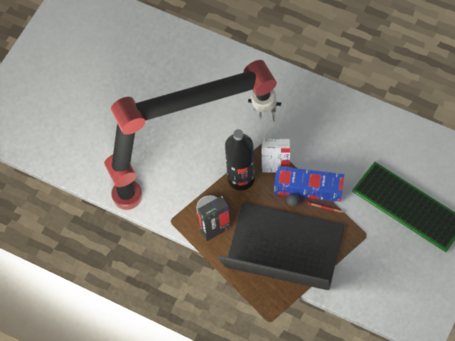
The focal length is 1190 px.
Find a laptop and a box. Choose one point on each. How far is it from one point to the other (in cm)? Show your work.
Laptop: pixel (284, 246), depth ~ 376.1 cm
Box: pixel (308, 183), depth ~ 379.6 cm
Offset across the image ~ 21.4 cm
Depth offset = 379.6 - 376.1 = 3.5 cm
Straight-line distance = sqrt(offset across the image**2 + depth offset**2) = sqrt(21.4**2 + 3.5**2) = 21.7 cm
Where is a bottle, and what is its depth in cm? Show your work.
Position in the image: (239, 160)
Opposite edges: (226, 160), (253, 159)
Apparent size = sqrt((253 - 226)**2 + (160 - 159)**2) = 27 px
Actual size ~ 8.4 cm
Distance from the camera = focal length * actual size / apparent size = 1190 * 8.4 / 27 = 370.2 cm
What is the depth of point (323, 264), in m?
3.729
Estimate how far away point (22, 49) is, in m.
4.140
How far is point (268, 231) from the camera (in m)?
3.787
